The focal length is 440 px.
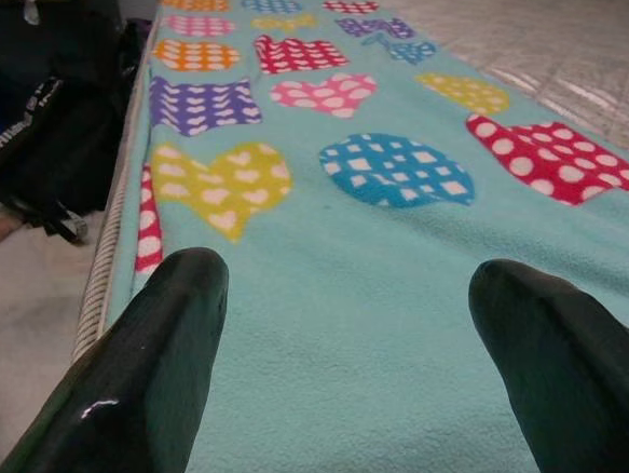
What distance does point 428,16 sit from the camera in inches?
38.01

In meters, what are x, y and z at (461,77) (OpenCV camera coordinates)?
(0.204, -0.222, 0.608)

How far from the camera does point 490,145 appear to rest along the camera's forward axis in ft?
1.389

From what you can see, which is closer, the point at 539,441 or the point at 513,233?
the point at 539,441

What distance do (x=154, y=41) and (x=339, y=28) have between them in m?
0.326

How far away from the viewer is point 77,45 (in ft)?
3.153

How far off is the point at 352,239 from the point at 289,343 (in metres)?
0.098

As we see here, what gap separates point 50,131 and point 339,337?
98.5 centimetres

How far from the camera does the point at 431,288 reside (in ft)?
0.860

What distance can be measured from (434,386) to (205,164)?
0.252 meters

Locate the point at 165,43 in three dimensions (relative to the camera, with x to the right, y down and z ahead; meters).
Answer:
(-0.214, -0.277, 0.634)

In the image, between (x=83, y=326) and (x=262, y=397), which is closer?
(x=262, y=397)

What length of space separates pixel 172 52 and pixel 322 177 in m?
0.383

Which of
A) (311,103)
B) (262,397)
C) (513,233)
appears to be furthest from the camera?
(311,103)

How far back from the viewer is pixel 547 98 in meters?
0.581

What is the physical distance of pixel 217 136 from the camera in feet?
1.337

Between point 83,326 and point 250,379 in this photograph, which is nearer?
point 250,379

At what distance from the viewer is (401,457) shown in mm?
187

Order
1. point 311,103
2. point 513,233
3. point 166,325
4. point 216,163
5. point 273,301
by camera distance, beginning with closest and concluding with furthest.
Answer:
point 166,325 → point 273,301 → point 513,233 → point 216,163 → point 311,103

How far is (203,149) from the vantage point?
38.6 cm

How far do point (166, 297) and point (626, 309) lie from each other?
0.278 meters

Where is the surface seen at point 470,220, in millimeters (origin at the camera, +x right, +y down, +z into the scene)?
(116, -12, 322)

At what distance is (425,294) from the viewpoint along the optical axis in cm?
25.8
